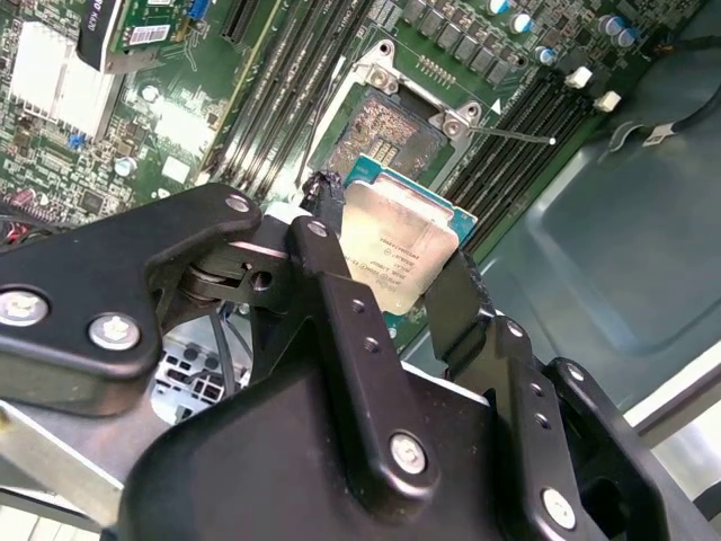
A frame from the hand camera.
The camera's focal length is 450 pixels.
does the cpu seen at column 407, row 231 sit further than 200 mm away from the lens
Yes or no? No
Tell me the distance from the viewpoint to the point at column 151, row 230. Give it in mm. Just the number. 85
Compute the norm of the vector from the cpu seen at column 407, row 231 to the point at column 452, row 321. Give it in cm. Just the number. 3
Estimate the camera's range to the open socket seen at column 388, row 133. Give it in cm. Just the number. 24
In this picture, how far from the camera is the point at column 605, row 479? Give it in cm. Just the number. 10
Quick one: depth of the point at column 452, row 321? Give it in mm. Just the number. 140
